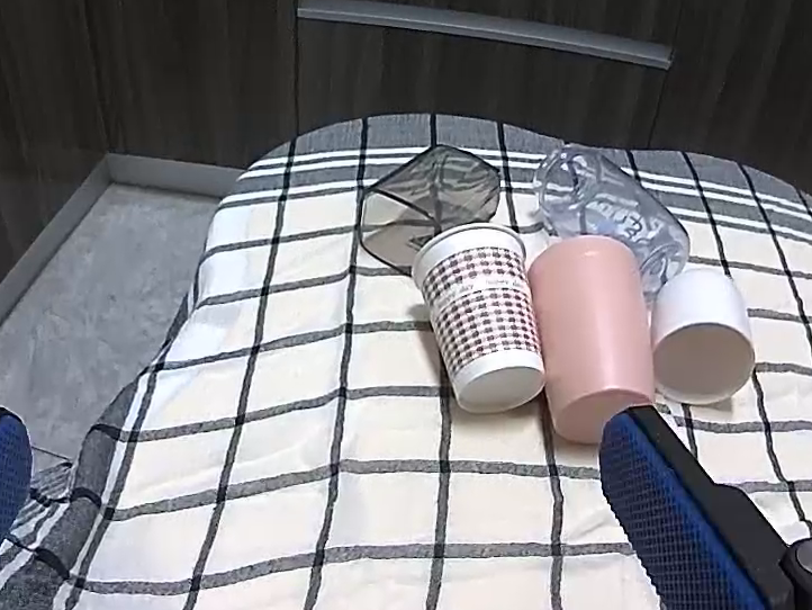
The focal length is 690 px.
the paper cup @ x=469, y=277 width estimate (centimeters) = 5.7
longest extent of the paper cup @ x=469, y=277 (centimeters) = 10.9
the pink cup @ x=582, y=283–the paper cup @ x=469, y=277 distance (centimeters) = 6.7
